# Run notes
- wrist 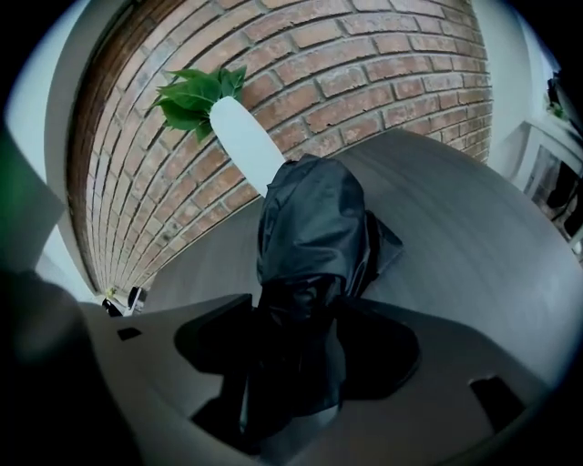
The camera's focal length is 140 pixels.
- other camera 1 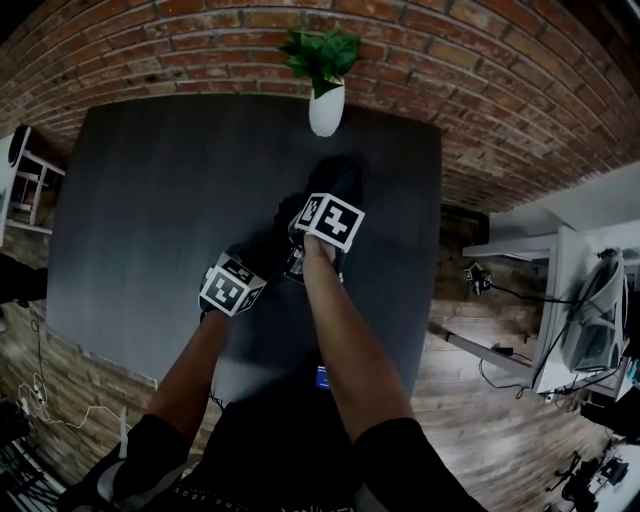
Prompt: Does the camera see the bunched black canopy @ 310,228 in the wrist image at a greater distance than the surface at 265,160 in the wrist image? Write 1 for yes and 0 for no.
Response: 0

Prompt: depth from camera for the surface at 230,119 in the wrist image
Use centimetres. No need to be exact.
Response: About 16 cm.

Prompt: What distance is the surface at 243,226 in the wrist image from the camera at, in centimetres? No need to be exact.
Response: About 32 cm.

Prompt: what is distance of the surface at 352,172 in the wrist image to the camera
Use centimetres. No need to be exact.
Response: About 23 cm.

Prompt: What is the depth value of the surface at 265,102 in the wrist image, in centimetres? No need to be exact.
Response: About 22 cm.

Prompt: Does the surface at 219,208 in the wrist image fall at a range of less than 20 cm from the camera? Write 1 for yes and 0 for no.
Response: 0

